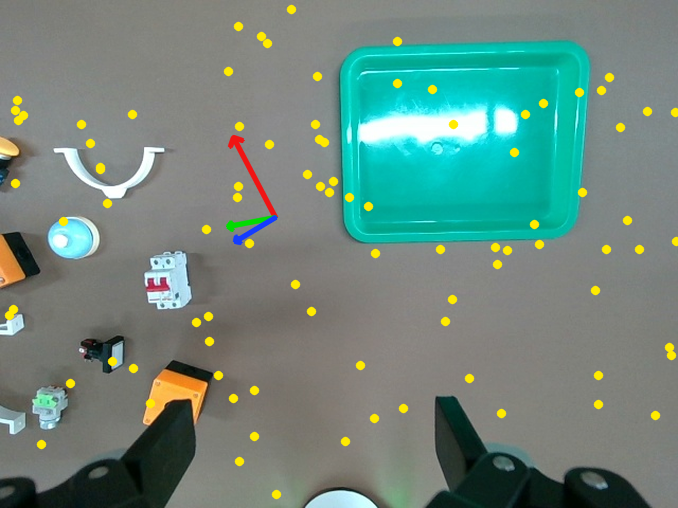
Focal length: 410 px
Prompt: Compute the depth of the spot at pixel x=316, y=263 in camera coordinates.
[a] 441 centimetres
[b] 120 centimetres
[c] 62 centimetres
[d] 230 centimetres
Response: [c]

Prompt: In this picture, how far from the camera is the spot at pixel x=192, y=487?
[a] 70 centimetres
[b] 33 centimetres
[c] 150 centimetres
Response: [a]

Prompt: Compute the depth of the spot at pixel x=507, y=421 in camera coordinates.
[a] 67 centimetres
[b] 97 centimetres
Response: [a]

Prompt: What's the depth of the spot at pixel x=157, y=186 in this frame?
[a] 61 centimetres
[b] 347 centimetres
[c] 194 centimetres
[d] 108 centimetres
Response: [a]

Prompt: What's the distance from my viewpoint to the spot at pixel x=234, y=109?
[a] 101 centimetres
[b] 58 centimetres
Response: [b]

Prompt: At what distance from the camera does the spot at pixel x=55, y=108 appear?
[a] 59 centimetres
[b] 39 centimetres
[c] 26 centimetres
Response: [a]

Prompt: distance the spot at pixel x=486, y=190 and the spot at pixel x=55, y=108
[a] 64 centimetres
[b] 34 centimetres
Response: [a]

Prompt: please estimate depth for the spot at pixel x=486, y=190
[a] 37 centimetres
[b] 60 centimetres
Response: [b]

